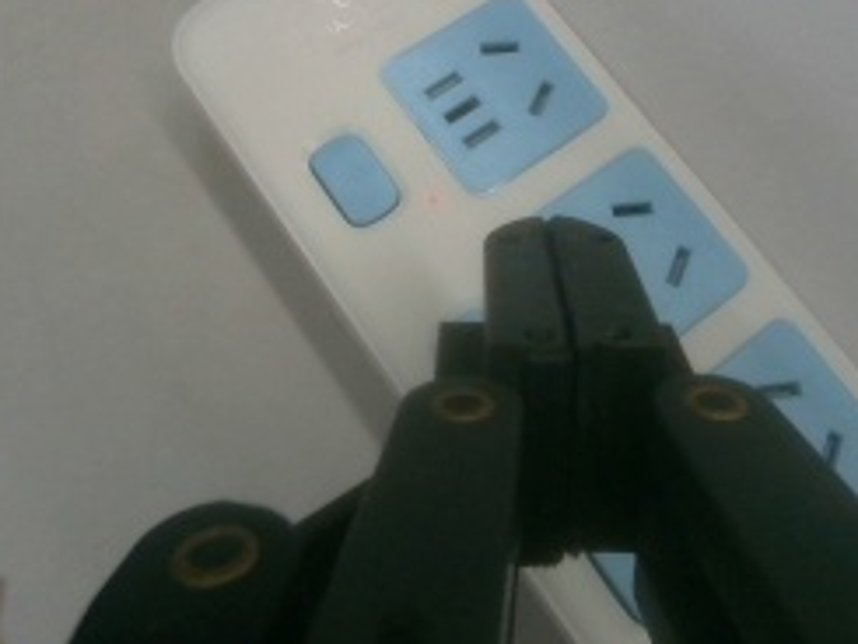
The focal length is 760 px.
Query: Looking at the blue switch, how wide is it?
Result: 1.1cm
Query: I'd like the real length of the blue switch, please.
Result: 1.8cm
Query: Straight-line distance, the power strip at [446, 236] to the blue switch at [355, 180]?
Result: 2.0cm
